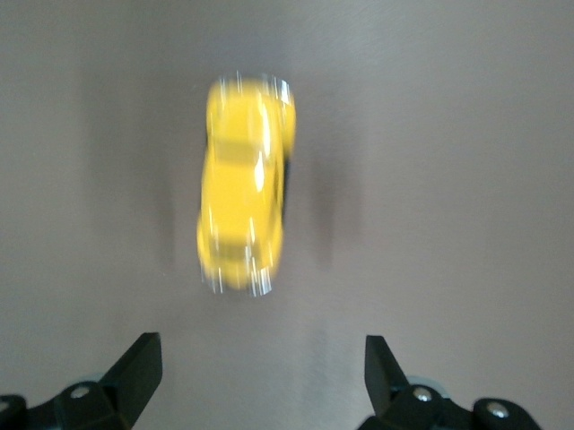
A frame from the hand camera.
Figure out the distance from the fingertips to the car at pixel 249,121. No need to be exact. 10 centimeters
